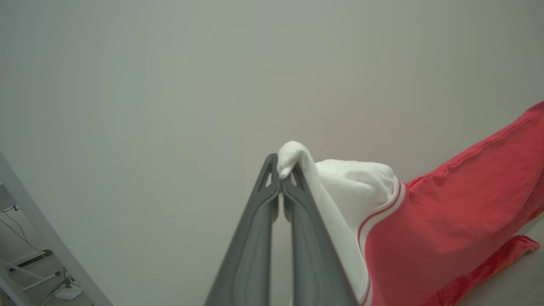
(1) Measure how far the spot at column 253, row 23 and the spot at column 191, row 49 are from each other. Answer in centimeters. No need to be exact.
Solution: ~9 cm
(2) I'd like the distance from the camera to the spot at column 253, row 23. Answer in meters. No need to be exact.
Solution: ~0.29 m
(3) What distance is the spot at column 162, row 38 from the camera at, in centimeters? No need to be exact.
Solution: ~29 cm
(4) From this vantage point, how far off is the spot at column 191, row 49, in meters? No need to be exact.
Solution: ~0.29 m
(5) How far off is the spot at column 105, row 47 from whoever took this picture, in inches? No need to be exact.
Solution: ~11 in
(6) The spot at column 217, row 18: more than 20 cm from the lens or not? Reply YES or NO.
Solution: YES
